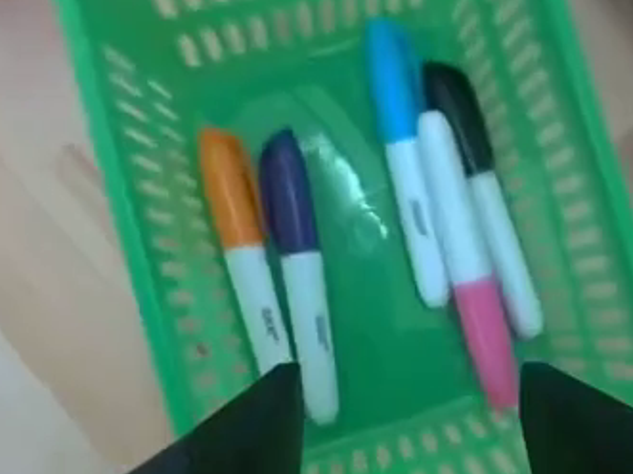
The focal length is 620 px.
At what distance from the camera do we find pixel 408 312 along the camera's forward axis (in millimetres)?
191

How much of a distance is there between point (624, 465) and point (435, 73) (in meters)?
0.144

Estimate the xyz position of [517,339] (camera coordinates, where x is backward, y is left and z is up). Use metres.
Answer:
(-0.186, -0.062, -0.031)

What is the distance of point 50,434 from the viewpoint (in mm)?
194

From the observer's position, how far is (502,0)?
166 mm

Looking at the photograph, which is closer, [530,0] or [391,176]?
[530,0]

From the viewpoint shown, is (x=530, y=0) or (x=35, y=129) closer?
(x=530, y=0)

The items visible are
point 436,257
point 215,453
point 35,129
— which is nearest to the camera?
point 215,453

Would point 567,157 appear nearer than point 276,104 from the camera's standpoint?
Yes

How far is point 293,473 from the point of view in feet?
0.299

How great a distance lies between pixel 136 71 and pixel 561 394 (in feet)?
0.443

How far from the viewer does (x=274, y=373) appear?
0.330 ft

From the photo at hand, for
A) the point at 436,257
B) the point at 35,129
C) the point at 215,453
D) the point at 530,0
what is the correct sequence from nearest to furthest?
the point at 215,453, the point at 530,0, the point at 436,257, the point at 35,129

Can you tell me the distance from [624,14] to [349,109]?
97 millimetres

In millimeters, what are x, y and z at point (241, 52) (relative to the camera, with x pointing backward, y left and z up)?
(-192, 22, 55)

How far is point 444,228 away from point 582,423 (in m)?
0.108

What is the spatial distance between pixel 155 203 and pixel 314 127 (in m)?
0.064

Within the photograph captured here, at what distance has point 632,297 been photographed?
0.462 feet

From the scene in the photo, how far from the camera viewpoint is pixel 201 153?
0.190 metres

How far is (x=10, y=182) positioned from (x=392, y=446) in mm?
145

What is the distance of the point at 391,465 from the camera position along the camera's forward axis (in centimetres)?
16.4

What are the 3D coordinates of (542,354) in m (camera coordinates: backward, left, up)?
(-0.184, -0.069, -0.036)

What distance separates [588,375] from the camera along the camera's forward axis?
16.6cm
